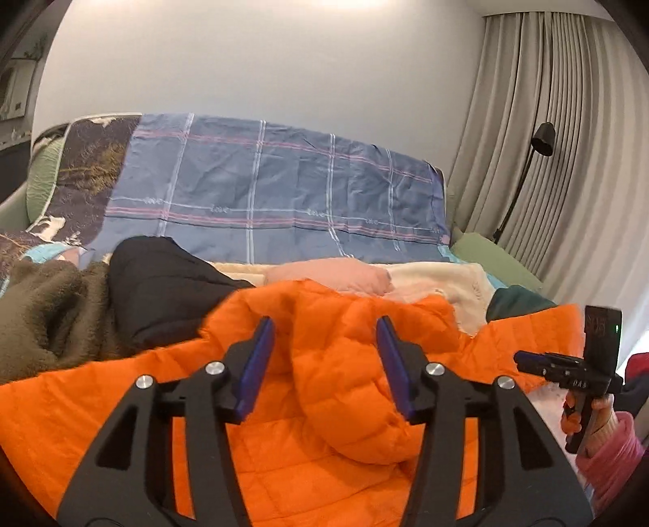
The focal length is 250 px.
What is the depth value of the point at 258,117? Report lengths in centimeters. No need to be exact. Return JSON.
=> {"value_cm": 93}
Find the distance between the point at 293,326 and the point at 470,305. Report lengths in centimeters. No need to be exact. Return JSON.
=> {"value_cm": 67}
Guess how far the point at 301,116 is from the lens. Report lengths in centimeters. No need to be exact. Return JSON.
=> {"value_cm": 100}
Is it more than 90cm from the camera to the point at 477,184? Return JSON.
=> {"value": true}
